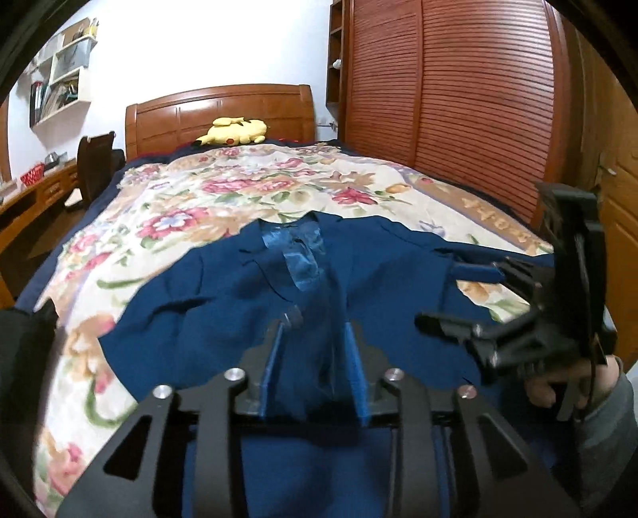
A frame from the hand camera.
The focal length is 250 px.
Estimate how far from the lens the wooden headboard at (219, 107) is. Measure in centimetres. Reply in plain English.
The distance between the lens and the wooden headboard at (219, 107) is 138.8 cm.
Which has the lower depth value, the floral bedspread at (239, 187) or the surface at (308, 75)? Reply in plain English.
Weighing the floral bedspread at (239, 187) against the surface at (308, 75) for camera distance, the nearer is the floral bedspread at (239, 187).
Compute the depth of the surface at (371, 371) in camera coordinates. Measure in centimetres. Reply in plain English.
The estimated depth of the surface at (371, 371) from the camera is 7.9 cm.
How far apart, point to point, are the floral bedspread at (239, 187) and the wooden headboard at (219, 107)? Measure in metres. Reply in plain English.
The direct distance between the floral bedspread at (239, 187) and the wooden headboard at (219, 107) works out to 1.101 m.
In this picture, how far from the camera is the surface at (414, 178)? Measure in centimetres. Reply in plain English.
Measured from the camera, the surface at (414, 178) is 77.8 cm away.
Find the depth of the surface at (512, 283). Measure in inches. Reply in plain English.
The camera is separated from the surface at (512, 283) by 6.8 in.
